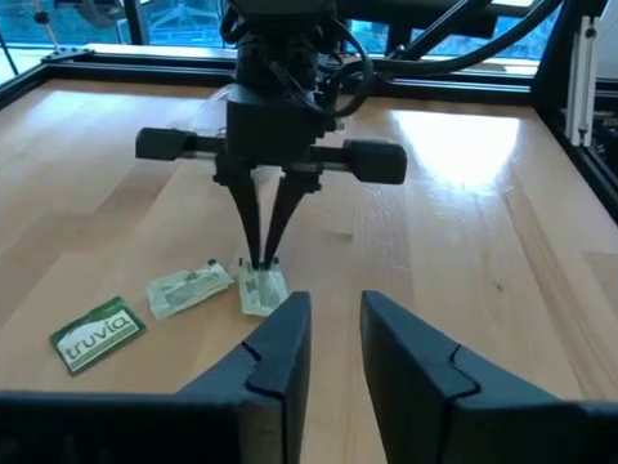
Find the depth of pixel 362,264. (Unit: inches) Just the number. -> 13
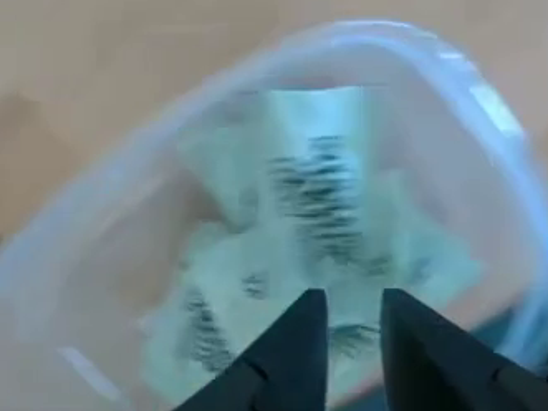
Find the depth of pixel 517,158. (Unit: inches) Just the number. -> 6
